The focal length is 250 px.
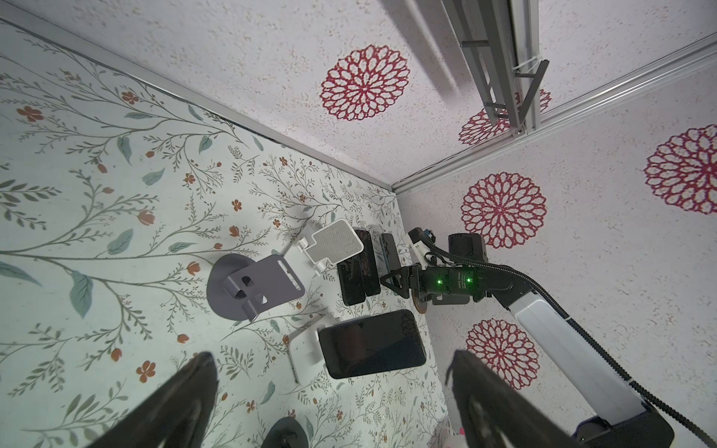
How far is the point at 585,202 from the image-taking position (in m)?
0.618

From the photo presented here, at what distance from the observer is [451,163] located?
0.802 m

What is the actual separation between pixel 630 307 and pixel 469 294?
1.290 feet

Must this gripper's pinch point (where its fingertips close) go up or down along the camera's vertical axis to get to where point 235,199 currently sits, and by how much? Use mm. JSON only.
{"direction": "up", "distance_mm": 82}

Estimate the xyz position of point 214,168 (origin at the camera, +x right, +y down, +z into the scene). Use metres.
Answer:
(-0.181, -0.074, 0.371)

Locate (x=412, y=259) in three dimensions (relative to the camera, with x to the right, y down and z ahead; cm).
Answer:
(26.0, 12.0, 86.1)

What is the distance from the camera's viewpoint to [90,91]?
11.03 inches

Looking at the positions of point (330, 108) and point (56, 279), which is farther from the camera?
point (330, 108)

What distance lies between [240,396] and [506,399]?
1.084ft

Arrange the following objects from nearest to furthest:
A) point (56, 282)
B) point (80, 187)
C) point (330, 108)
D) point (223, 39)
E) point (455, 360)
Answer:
point (455, 360) → point (56, 282) → point (80, 187) → point (223, 39) → point (330, 108)

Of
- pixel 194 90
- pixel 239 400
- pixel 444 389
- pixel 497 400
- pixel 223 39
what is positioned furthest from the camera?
pixel 444 389

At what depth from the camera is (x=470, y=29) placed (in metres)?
0.268

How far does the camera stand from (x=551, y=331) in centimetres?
40.7

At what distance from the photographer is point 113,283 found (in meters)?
0.249

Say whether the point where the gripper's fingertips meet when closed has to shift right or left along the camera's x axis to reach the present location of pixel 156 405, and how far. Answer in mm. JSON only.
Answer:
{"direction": "left", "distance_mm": 48}

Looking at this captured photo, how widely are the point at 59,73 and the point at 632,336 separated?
106.4 centimetres

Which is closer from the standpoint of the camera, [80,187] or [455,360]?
[455,360]

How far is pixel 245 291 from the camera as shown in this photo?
0.992ft

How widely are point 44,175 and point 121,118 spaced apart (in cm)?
9.9

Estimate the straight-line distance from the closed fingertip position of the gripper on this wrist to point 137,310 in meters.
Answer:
0.263

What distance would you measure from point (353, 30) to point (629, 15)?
1.563ft

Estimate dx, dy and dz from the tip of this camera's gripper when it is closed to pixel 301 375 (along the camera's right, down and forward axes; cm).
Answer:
(-5.3, 16.4, 28.0)

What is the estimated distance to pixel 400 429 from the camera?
524mm

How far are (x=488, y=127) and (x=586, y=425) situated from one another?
60.6 centimetres

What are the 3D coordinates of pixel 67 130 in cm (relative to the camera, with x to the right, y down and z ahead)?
(-27.5, -8.8, 25.5)

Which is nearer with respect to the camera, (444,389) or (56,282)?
(56,282)

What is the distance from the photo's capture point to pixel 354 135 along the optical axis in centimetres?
61.1
